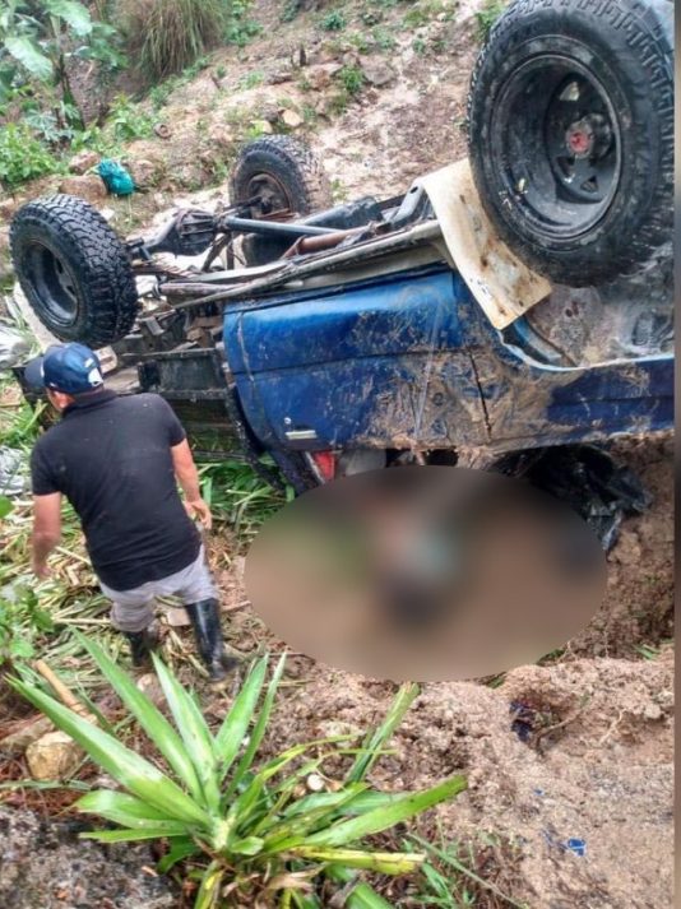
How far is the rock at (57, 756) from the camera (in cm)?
229.3
